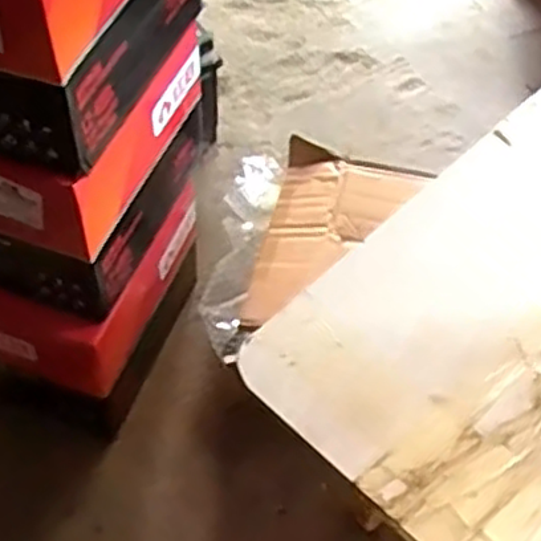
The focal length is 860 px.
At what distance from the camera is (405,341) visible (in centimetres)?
55.7

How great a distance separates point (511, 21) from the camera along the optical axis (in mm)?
1393

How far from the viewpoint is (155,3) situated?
70.3cm

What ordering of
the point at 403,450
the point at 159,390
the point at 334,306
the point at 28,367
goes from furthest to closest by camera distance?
1. the point at 159,390
2. the point at 28,367
3. the point at 334,306
4. the point at 403,450

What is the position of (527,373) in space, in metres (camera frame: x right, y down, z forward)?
(0.157, 0.063, 0.547)

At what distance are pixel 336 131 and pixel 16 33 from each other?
2.442ft

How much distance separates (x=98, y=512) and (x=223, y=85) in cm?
65.3

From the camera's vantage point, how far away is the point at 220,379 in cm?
103.3

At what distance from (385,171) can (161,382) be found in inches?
14.54

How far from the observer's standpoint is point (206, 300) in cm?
103.3

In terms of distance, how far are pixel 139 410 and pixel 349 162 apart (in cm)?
38.9

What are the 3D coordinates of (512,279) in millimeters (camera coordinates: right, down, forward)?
(158, 5, 581)

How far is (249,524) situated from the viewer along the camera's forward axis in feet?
3.120

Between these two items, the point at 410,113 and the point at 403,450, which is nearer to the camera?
the point at 403,450

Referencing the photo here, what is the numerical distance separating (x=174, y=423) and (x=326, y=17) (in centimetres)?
73.8

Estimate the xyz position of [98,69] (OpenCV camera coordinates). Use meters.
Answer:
(-0.133, -0.156, 0.655)

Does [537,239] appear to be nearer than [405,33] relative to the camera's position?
Yes

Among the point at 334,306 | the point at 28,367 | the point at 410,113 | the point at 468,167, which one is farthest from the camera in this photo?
the point at 410,113

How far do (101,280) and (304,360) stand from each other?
0.324 meters

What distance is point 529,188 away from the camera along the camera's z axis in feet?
2.045

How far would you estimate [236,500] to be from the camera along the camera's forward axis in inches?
37.88

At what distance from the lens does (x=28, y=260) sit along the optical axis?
0.810m

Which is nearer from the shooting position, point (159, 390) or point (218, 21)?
point (159, 390)
